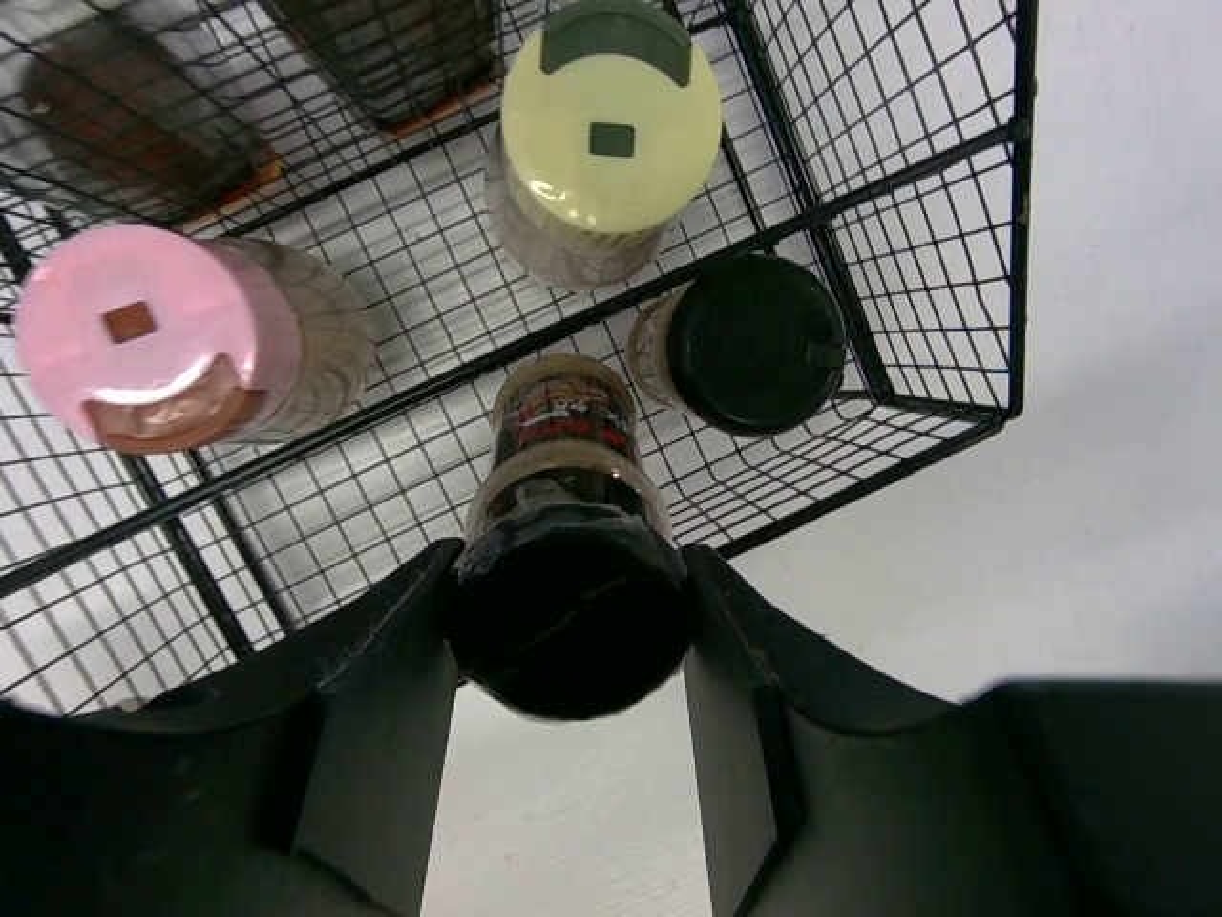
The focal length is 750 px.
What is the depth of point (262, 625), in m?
0.305
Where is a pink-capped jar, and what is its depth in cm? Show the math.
Location: (167, 342)
Endpoints: (194, 241), (194, 447)
Apparent size = 447 − 241 = 206 px
Actual size ≈ 4.2 cm
Depth = focal length × actual size / apparent size = 750 × 4.2 / 206 = 15.3 cm
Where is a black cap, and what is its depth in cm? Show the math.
Location: (757, 352)
Endpoints: (677, 387), (837, 306)
Apparent size = √((837 − 677)² + (387 − 306)²) = 179 px
Actual size ≈ 4.1 cm
Depth = focal length × actual size / apparent size = 750 × 4.1 / 179 = 17.2 cm
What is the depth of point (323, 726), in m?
0.072
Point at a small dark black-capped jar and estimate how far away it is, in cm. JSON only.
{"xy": [569, 619], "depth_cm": 11.5}
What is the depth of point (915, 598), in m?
0.333
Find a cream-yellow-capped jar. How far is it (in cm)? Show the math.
Location: (604, 148)
Endpoints: (500, 121), (711, 169)
Apparent size = √((711 − 500)² + (169 − 121)²) = 216 px
Actual size ≈ 4.5 cm
Depth = focal length × actual size / apparent size = 750 × 4.5 / 216 = 15.6 cm
